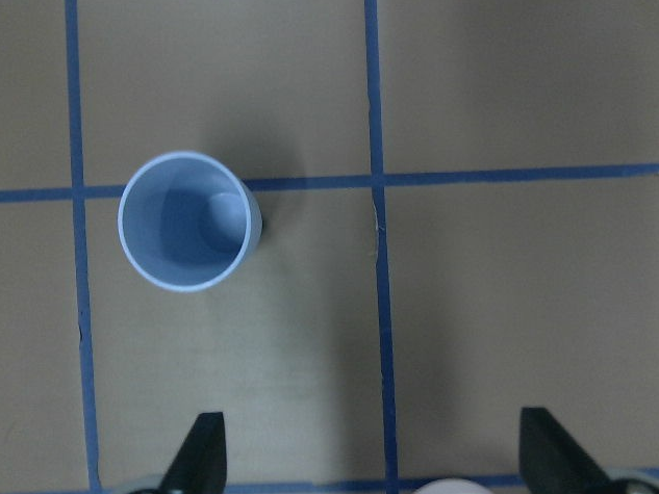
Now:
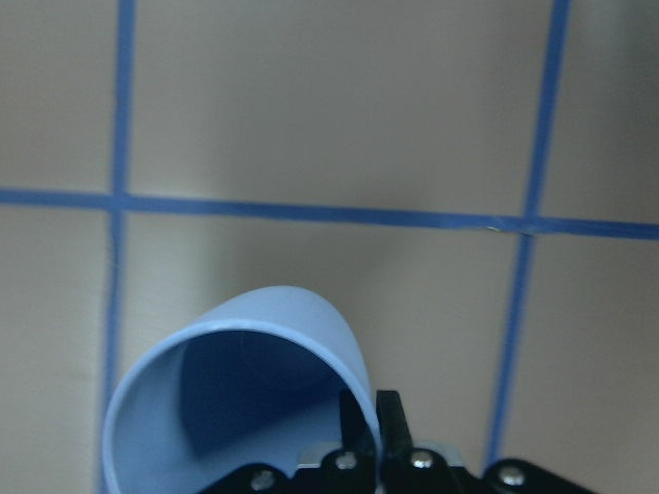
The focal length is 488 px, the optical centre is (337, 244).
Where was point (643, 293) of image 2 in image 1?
out of view
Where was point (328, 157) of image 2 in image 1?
[530, 101]
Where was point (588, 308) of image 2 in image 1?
out of view
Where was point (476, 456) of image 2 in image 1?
out of view
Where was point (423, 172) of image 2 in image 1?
[602, 105]
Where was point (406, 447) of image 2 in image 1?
on the gripper
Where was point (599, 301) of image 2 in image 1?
out of view
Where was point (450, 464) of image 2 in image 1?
on the gripper
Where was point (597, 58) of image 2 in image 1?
out of view
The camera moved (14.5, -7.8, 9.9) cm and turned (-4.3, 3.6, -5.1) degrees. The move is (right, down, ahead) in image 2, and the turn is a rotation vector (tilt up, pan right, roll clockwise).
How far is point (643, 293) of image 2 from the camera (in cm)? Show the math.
Match in image 1: out of view, so can't triangulate
Depth by eye: about 30.2 cm
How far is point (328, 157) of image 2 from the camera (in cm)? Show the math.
Match in image 1: (530, 101)
Lens distortion: small
Without the rotation = (530, 101) rotated by (4.3, -3.6, 5.1) degrees = (513, 81)
Shift in x = 513 - 328 = 185 px
Pixels from centre = 513 - 337 = 176 px
Depth = (focal length * move right - pixels from centre * move ahead) / shift = (488 * 14.5 - 176 * 9.9) / 185 = (7076 - 1742.4) / 185 = 5333.6 / 185 = 28.8 cm
